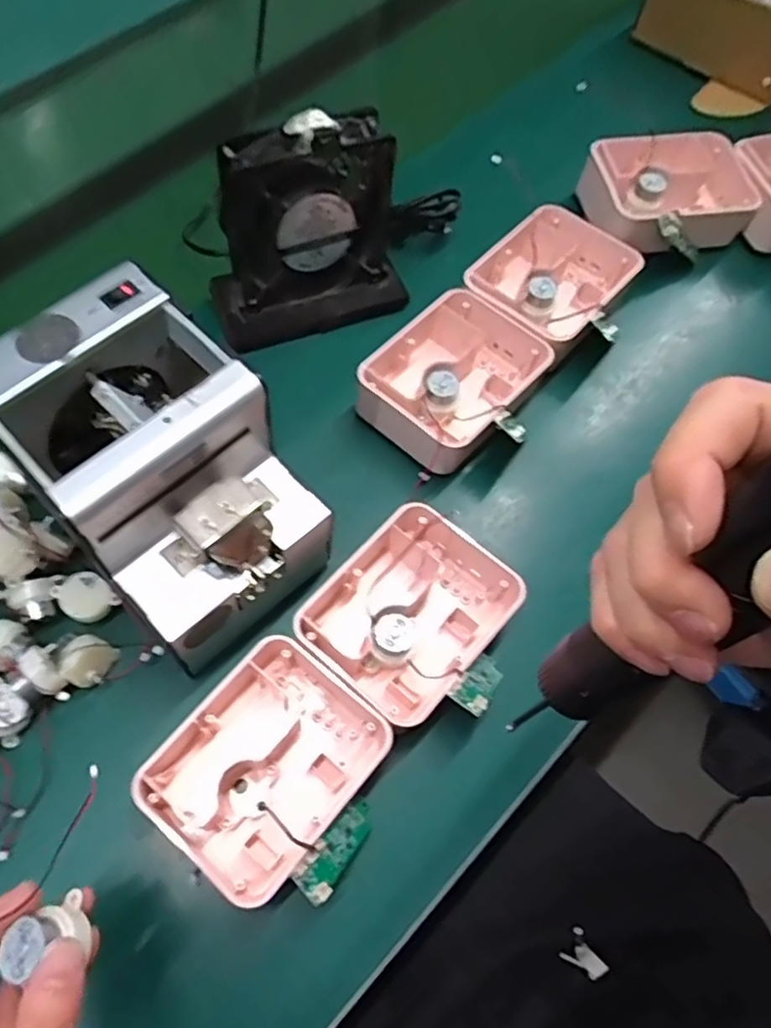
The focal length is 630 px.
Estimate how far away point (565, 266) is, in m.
0.50
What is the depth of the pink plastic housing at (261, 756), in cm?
38.0
